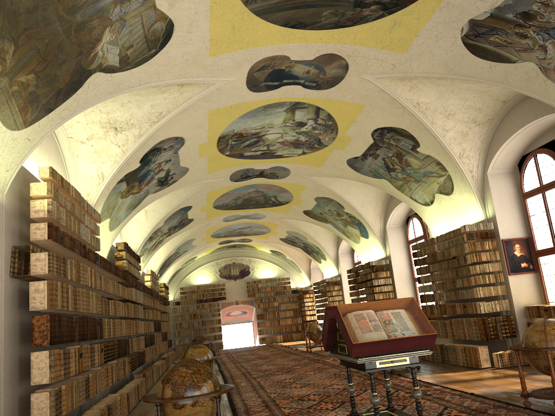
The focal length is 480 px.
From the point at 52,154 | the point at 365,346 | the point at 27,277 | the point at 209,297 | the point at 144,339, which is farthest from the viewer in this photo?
the point at 209,297

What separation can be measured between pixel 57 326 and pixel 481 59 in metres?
9.51

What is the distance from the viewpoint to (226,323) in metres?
39.3

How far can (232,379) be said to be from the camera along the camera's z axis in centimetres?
1585

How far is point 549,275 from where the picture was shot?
12.8m

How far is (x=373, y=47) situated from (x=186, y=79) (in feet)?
13.5

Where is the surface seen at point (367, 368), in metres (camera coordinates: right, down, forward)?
(1.28, 2.14, 6.82)

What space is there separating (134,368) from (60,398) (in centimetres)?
798

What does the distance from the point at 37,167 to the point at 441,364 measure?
1197 cm

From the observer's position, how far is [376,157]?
15.8 m

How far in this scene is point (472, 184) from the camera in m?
13.8

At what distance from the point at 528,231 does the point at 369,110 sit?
5.60 meters

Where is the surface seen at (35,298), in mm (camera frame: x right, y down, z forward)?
(-3850, 1291, 7645)

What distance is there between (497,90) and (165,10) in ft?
26.7

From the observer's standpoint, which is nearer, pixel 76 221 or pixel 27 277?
pixel 27 277

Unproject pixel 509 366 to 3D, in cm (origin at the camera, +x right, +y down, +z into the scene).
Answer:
(600, 386, 1242)

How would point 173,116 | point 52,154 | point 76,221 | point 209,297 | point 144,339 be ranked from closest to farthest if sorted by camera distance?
point 76,221, point 52,154, point 173,116, point 144,339, point 209,297

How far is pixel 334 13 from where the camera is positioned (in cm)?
928

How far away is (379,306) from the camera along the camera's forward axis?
7.27 meters

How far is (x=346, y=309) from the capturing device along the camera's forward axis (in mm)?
7189

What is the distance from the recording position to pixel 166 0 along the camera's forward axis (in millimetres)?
7582

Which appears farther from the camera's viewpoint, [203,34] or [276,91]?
[276,91]

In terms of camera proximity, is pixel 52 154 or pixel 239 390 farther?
pixel 239 390
